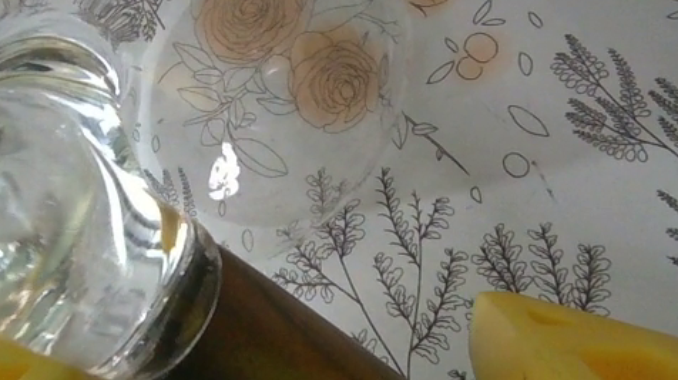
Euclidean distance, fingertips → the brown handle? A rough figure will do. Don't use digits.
two centimetres
